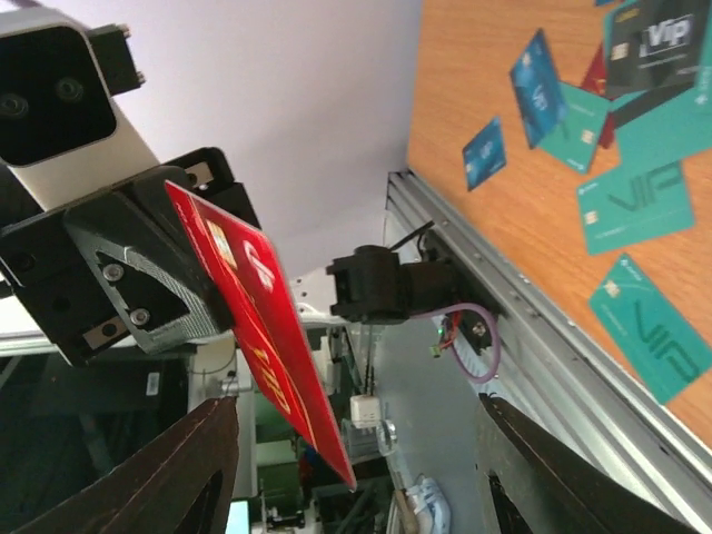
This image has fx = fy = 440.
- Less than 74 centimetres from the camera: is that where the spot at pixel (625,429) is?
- yep
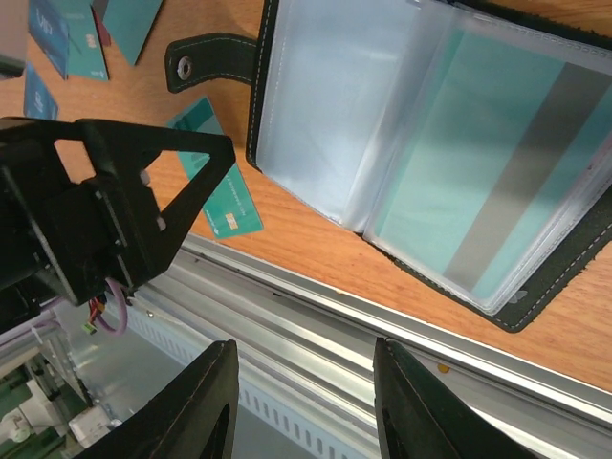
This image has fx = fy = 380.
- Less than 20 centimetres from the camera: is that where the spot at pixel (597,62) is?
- yep
